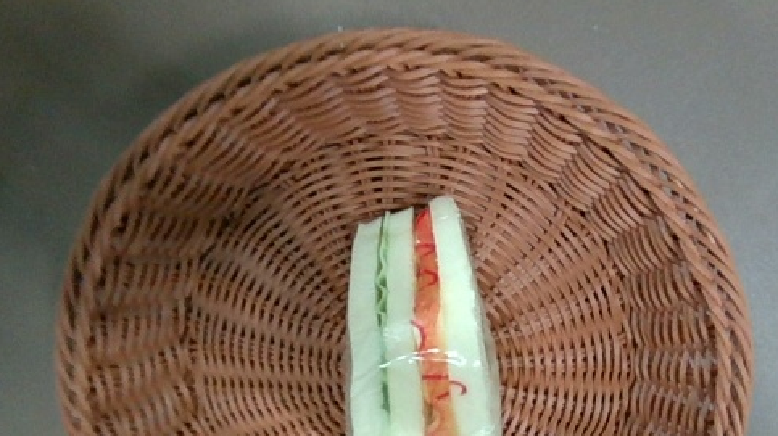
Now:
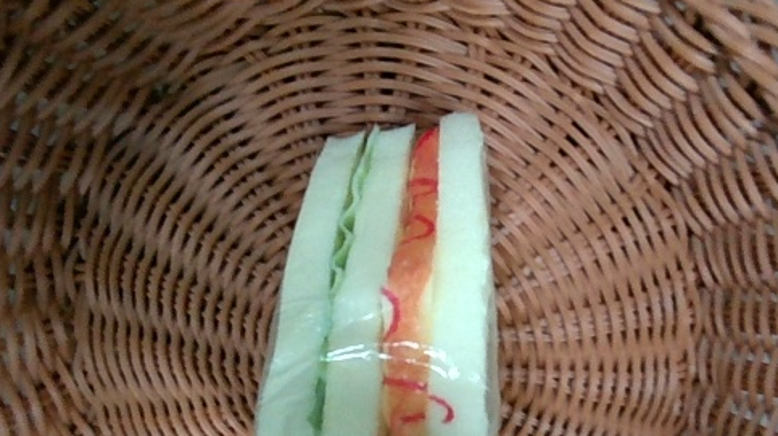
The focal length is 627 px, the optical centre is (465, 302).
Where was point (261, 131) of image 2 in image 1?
[300, 231]
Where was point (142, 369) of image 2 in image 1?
[246, 408]
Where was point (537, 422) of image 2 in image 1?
[525, 393]
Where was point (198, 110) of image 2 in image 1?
[256, 225]
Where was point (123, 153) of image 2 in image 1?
[210, 263]
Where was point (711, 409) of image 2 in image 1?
[647, 362]
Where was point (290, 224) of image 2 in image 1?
[333, 288]
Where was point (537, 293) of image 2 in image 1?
[507, 304]
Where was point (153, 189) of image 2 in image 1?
[235, 283]
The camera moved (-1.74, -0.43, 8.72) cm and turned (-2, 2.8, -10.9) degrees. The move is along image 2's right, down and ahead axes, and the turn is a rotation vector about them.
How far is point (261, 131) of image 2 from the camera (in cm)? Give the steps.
Match in image 1: (300, 231)
Lens distortion: small
Without the rotation = (300, 231) rotated by (2, -2.8, 10.9) degrees = (285, 174)
Disparity in y = 174 - 131 = 43 px
Pixels from centre = 174 - 302 = -128 px
Depth = (focal length * move down - pixels from centre * move ahead) / disparity = (627 * (-0.43) - (-128) * 8.72) / 43 = (-269.61 - (-1116.16)) / 43 = 846.55 / 43 = 19.7 cm
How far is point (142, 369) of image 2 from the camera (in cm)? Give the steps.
Match in image 1: (246, 408)
Lens distortion: small
Without the rotation = (246, 408) rotated by (2, -2.8, 10.9) degrees = (198, 341)
Disparity in x = 198 - 142 = 56 px
Pixels from centre = 198 - 465 = -267 px
Depth = (focal length * move right - pixels from centre * move ahead) / disparity = (627 * (-1.74) - (-267) * 8.72) / 56 = (-1090.98 - (-2328.24)) / 56 = 1237.26 / 56 = 22.1 cm
